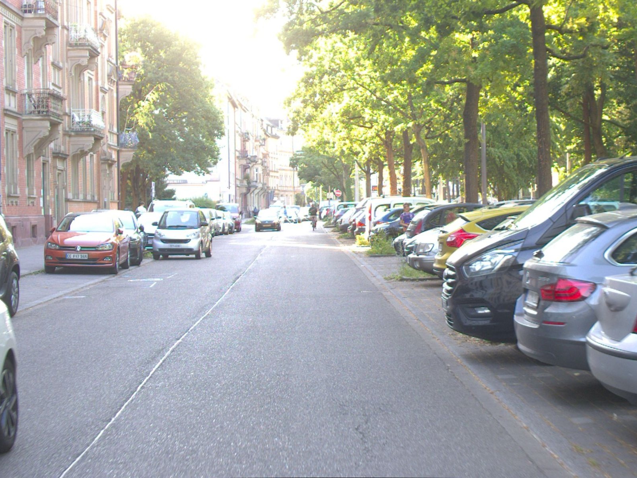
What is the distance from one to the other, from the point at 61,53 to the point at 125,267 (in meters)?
24.0

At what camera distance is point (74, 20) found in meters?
57.6

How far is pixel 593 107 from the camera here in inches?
2093

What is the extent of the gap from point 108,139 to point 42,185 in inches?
390

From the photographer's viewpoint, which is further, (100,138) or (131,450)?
(100,138)

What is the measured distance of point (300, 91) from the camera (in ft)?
216

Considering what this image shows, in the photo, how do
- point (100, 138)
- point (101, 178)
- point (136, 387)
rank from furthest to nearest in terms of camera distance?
point (101, 178), point (100, 138), point (136, 387)

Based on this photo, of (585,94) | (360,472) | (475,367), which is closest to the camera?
(360,472)

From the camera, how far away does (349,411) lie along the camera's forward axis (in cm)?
1062

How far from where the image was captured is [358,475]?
26.4 feet

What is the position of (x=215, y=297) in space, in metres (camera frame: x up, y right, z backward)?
(-1.00, -1.77, -23.35)

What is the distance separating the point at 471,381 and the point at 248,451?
399 cm

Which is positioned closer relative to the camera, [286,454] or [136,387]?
[286,454]

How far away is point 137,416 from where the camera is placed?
10.2m

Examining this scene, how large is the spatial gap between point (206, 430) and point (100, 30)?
166ft

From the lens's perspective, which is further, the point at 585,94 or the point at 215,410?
the point at 585,94

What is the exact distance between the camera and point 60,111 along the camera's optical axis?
50618 mm

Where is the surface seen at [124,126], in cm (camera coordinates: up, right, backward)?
(589, -1026, -7230)

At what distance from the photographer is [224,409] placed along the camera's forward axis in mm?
10579

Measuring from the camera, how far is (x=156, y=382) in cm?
1217

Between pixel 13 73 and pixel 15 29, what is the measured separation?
160cm

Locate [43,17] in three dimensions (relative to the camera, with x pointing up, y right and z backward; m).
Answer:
(7.94, -9.93, -49.36)

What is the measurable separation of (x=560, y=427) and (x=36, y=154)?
41.7m
